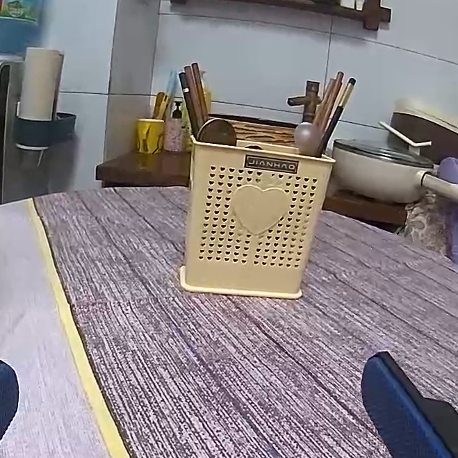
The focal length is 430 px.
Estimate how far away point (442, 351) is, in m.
0.36
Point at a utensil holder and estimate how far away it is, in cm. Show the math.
Pixel: (255, 208)
Opposite edges: (188, 212), (316, 225)
Span in the image = sqrt((316 - 188)^2 + (225 - 212)^2) = 129 px
Actual span ≈ 13.1 cm
Distance = focal length * actual span / span in the image = 430 * 13.1 / 129 = 43.7 cm
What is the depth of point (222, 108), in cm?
140.1
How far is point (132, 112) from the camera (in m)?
1.27
